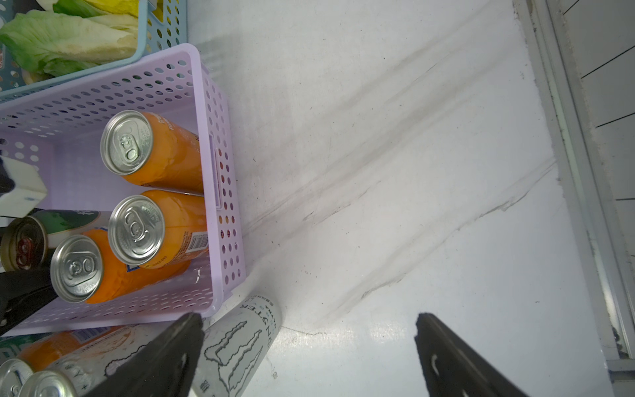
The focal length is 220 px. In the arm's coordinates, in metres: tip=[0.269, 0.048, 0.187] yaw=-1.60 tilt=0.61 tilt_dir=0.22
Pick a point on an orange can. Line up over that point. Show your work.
Orange can: pixel (157, 225)
Where the gripper would land: (336, 264)
Gap right in the picture ≈ -0.139 m
Gap up in the picture ≈ 0.041 m
Picture right, in the arm's axes = (cos(yaw), sin(yaw)) = (cos(-1.60), sin(-1.60)) = (-0.029, -1.000)
Picture up, in the arm's axes = (-sin(yaw), cos(yaw)) = (1.000, -0.029)
Move = gap right × picture right + gap up × picture up = -0.139 × (-0.029, -1.000) + 0.041 × (1.000, -0.029) = (0.045, 0.138) m
Target = tip + move = (0.269, 0.048) + (0.045, 0.138) = (0.314, 0.186) m
Distance to move = √(0.045² + 0.138²) = 0.145 m
Lined up before moving (within 0.02 m)? 0.145 ≥ 0.02, so no
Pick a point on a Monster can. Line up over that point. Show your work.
Monster can: pixel (239, 339)
Where the gripper would land: (336, 264)
Gap right in the picture ≈ -0.076 m
Gap up in the picture ≈ -0.047 m
Picture right, in the arm's axes = (cos(yaw), sin(yaw)) = (cos(-1.60), sin(-1.60)) = (-0.029, -1.000)
Picture up, in the arm's axes = (-sin(yaw), cos(yaw)) = (1.000, -0.029)
Move = gap right × picture right + gap up × picture up = -0.076 × (-0.029, -1.000) + (-0.047) × (1.000, -0.029) = (-0.045, 0.077) m
Target = tip + move = (0.269, 0.048) + (-0.045, 0.077) = (0.224, 0.125) m
Distance to move = √((-0.045)² + 0.077²) = 0.089 m
Lined up before moving (within 0.02 m)? 0.089 ≥ 0.02, so no
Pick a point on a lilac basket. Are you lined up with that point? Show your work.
Lilac basket: pixel (54, 121)
Where the gripper would land: (336, 264)
Gap right in the picture ≈ -0.389 m
Gap up in the picture ≈ 0.177 m
Picture right, in the arm's axes = (cos(yaw), sin(yaw)) = (cos(-1.60), sin(-1.60)) = (-0.029, -1.000)
Picture up, in the arm's axes = (-sin(yaw), cos(yaw)) = (1.000, -0.029)
Move = gap right × picture right + gap up × picture up = -0.389 × (-0.029, -1.000) + 0.177 × (1.000, -0.029) = (0.188, 0.384) m
Target = tip + move = (0.269, 0.048) + (0.188, 0.384) = (0.457, 0.432) m
Distance to move = √(0.188² + 0.384²) = 0.428 m
Lined up (within 0.02 m)? 0.428 ≥ 0.02, so no
